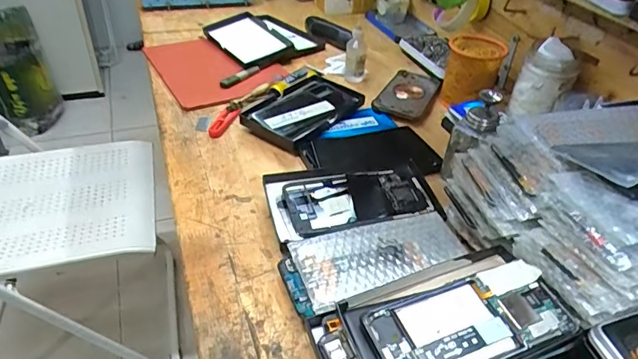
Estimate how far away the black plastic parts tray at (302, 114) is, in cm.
70.5
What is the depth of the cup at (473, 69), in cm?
73.4
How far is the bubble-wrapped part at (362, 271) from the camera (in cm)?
46.6
